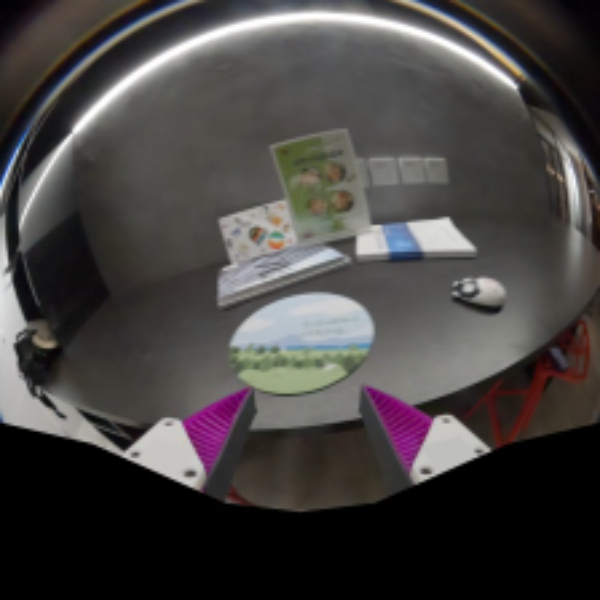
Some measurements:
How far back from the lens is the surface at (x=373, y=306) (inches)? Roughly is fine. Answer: Approximately 15 in.
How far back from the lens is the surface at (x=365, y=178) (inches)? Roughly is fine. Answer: Approximately 25 in.
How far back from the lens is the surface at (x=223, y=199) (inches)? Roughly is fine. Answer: Approximately 26 in.
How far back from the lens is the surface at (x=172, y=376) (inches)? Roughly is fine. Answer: Approximately 13 in.
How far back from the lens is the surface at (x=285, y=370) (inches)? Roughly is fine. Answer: Approximately 11 in.
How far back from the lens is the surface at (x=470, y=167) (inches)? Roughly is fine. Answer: Approximately 22 in.
